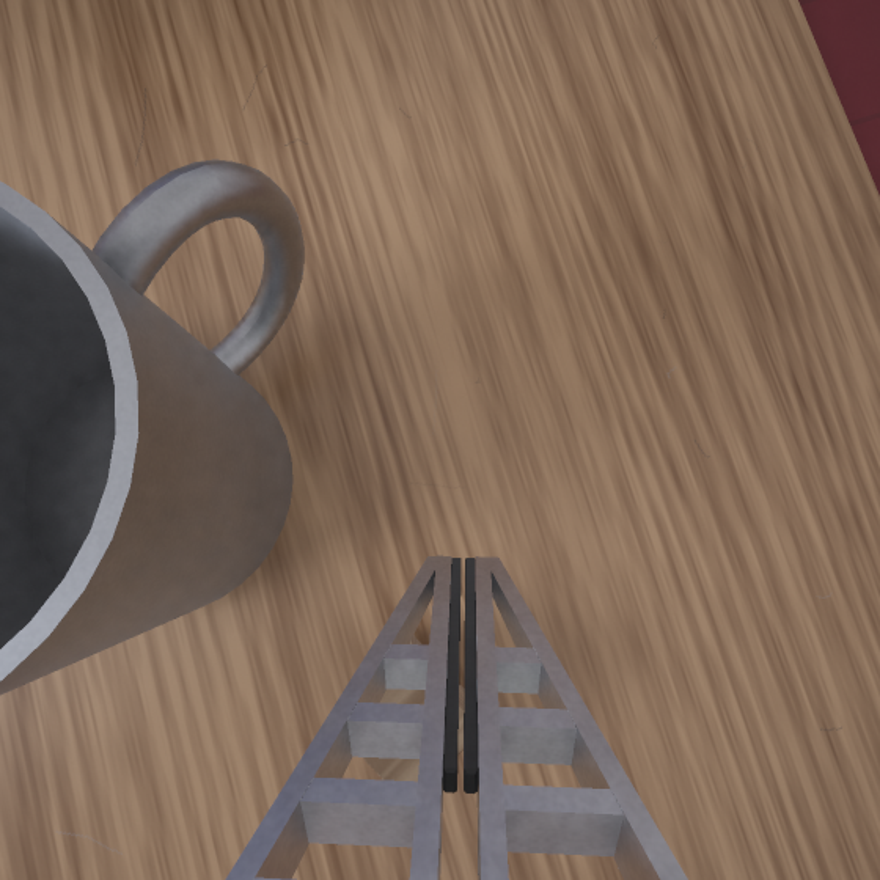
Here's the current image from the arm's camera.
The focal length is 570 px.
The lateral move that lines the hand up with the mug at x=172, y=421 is 4.5 centimeters to the left.
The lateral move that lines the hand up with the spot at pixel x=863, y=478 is 13.2 centimeters to the right.
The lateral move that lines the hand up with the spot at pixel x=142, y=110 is 11.1 centimeters to the left.
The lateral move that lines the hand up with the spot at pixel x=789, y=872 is 10.0 centimeters to the right.
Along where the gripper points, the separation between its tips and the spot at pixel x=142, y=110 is 14.0 centimeters.
